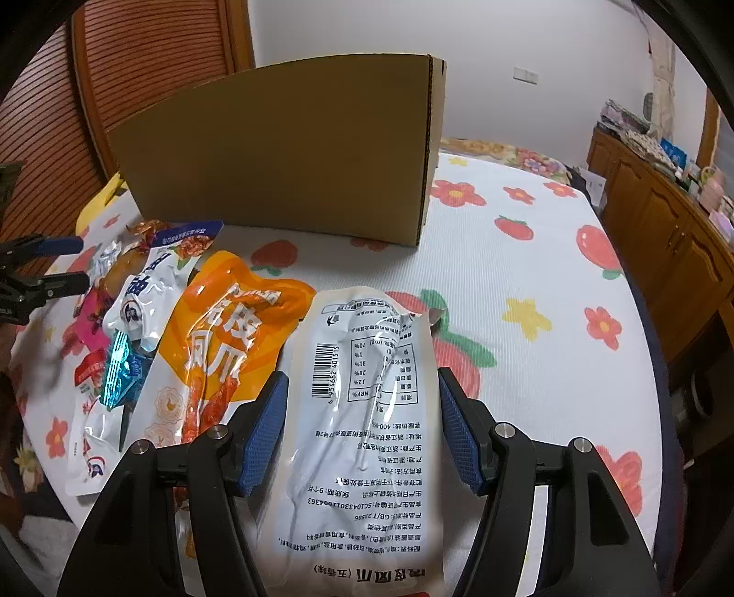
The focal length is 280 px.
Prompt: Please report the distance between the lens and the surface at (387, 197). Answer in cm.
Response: about 16.0 cm

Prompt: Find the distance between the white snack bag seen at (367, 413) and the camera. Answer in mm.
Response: about 98 mm

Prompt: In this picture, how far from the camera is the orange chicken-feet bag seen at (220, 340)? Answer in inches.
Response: about 4.6 in

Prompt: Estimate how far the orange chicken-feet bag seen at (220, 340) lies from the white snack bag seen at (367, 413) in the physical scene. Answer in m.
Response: about 0.073 m

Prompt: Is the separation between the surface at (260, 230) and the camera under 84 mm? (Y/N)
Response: N

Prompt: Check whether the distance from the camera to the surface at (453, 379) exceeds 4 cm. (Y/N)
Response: Y

